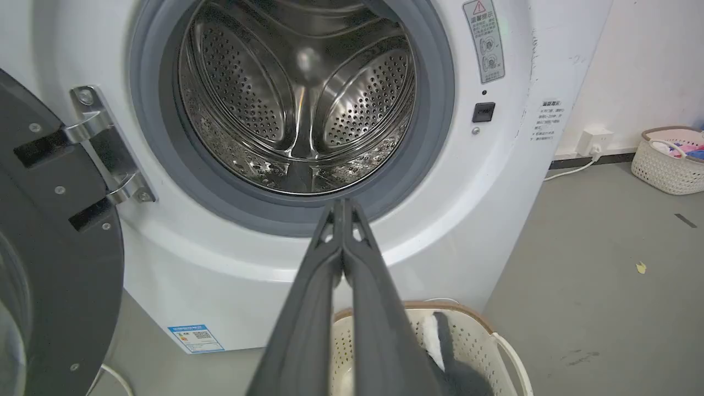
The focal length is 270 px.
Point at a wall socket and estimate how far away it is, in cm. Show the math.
Location: (597, 135)
Edges: (587, 156), (602, 126)
Apparent size = sqrt((602 - 587)^2 + (156 - 126)^2) = 34 px
Actual size ≈ 11.8 cm
Depth = focal length * actual size / apparent size = 270 * 11.8 / 34 = 93.7 cm
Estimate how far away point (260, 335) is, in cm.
50.8
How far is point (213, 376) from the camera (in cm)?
52.5
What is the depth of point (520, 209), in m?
0.364
